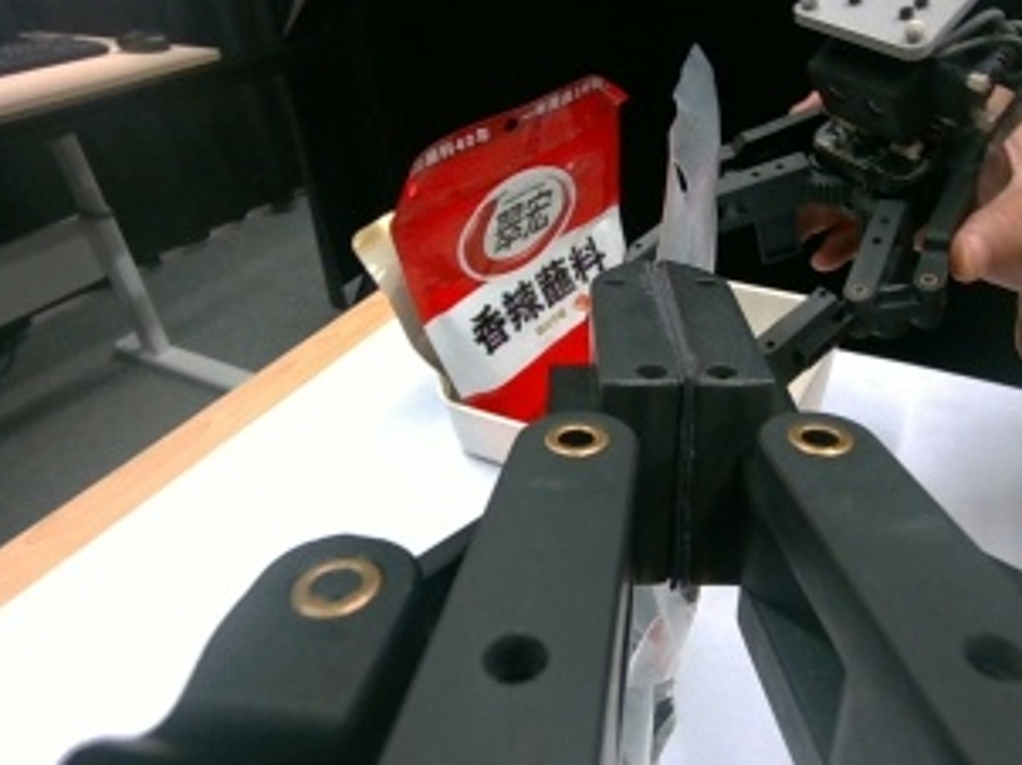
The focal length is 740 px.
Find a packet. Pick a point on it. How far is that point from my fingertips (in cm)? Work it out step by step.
Where the fingertips would meet: pixel (638, 327), depth ≈ 10.8 cm
Packet: pixel (509, 235), depth ≈ 42.9 cm
Ahead = object depth - fingertip depth = 42.9 - 10.8 = 32.1 cm
Right of the fingertips ≈ -6.1 cm
Down from the fingertips ≈ -6.8 cm
Total distance = sqrt(ahead^2 + right^2 + down^2) = sqrt(32.1^2 + (-6.1)^2 + (-6.8)^2) = 33.4 cm
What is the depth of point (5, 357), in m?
1.850
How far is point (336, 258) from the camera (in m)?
1.532
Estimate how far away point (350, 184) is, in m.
1.478
